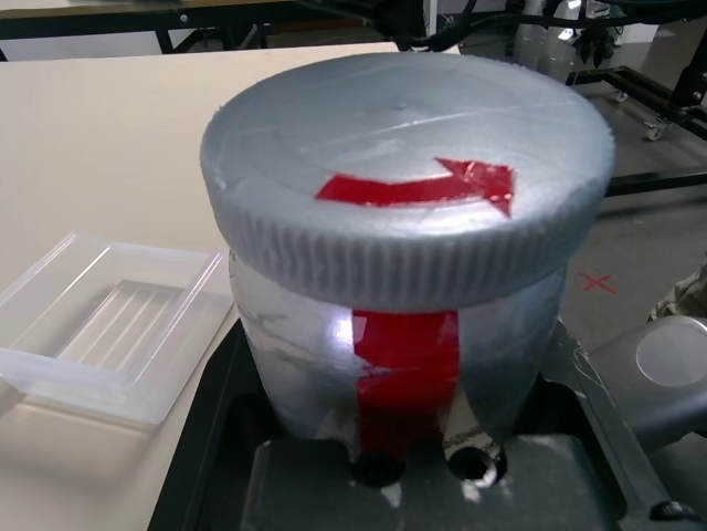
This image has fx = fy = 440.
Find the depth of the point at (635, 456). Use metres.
about 0.067 m
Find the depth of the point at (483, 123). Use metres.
about 0.064 m
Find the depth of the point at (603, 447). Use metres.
about 0.069 m
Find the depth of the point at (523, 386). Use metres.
about 0.078 m
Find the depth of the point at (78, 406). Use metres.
about 0.214 m
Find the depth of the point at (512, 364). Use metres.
about 0.070 m
